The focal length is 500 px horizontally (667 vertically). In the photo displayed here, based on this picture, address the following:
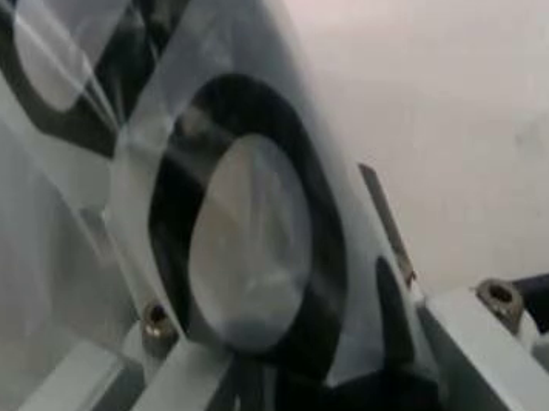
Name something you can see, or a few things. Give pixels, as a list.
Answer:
- bag [56, 86]

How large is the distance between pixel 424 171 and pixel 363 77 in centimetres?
7.8

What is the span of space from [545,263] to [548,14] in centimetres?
16.2

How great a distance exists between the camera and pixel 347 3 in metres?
0.34

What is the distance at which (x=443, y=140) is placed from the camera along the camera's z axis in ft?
1.26

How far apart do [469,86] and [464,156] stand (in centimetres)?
4.3

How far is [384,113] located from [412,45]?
0.138ft

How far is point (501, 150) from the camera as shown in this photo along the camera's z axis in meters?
0.39

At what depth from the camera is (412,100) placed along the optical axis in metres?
0.37

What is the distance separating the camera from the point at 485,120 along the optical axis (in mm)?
378

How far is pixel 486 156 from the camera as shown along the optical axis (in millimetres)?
391

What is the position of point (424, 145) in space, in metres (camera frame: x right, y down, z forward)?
(0.113, -0.035, 0.387)

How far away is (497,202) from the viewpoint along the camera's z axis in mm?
407

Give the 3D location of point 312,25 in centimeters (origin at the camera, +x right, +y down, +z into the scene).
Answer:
(2.6, -9.5, 34.8)

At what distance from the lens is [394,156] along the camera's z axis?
391 millimetres
